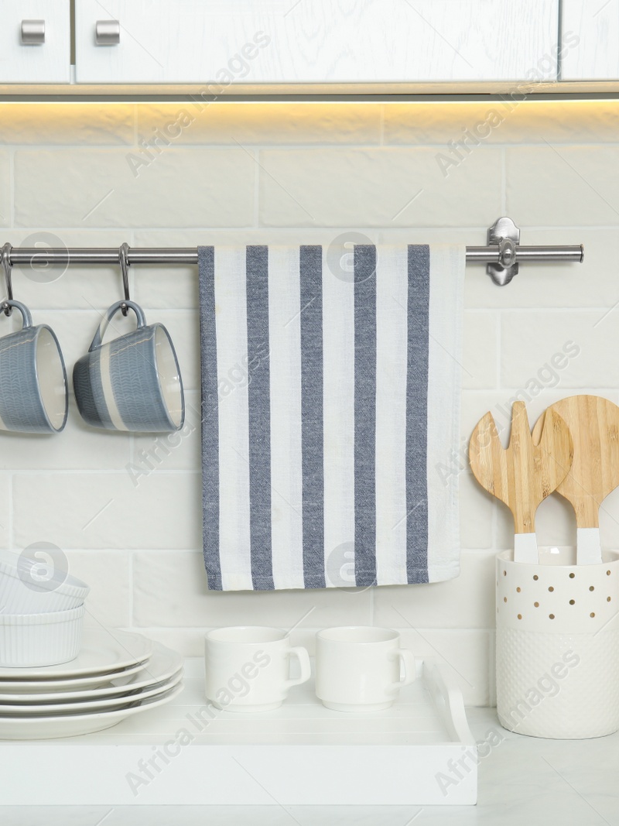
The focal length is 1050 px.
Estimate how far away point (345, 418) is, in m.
1.140
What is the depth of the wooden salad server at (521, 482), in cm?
114.7
